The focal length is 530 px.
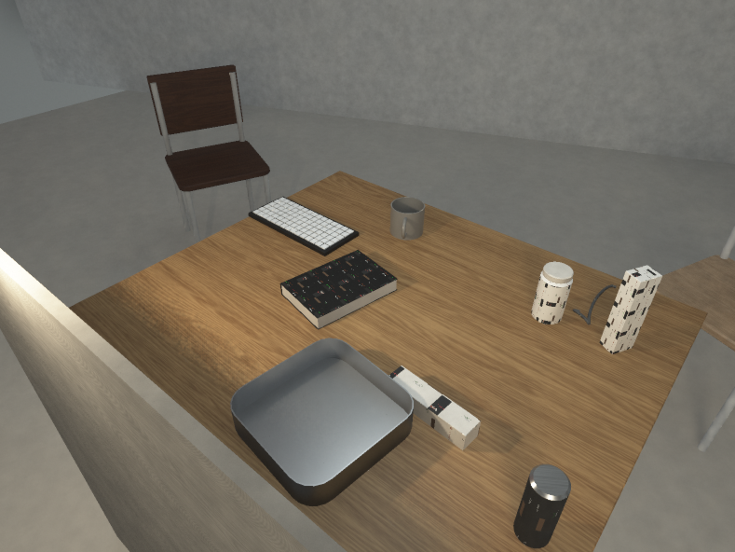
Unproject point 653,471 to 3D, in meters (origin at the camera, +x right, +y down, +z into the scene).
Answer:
(0.964, 0.658, 1.779)

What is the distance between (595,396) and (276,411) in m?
0.586

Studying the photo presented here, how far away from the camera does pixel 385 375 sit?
3.099 feet

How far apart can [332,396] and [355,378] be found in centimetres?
6.2

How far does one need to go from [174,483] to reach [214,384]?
0.335 metres

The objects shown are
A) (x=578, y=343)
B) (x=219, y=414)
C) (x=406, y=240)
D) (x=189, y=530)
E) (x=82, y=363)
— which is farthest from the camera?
(x=406, y=240)

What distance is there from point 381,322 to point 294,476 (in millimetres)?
396

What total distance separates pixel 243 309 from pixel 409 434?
478mm

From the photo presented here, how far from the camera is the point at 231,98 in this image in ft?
8.837

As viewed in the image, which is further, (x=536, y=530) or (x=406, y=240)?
(x=406, y=240)

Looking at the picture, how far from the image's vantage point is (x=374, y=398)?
0.965 meters

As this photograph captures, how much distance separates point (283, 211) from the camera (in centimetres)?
147.8

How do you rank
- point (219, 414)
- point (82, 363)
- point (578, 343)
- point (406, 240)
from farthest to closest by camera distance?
point (406, 240) > point (578, 343) > point (219, 414) > point (82, 363)

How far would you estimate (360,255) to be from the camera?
1280 millimetres

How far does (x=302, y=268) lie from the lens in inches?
50.88

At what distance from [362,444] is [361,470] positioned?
5.7 centimetres

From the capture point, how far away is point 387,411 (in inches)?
37.08

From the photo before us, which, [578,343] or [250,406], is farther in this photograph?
[578,343]

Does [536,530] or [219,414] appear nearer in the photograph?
[536,530]

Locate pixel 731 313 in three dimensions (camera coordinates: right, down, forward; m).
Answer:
(1.191, 0.124, 1.724)

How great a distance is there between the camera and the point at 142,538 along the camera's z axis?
1.191m

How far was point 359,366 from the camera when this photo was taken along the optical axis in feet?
3.298

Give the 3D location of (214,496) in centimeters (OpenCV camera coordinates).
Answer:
(-16.3, 23.5, 56.2)
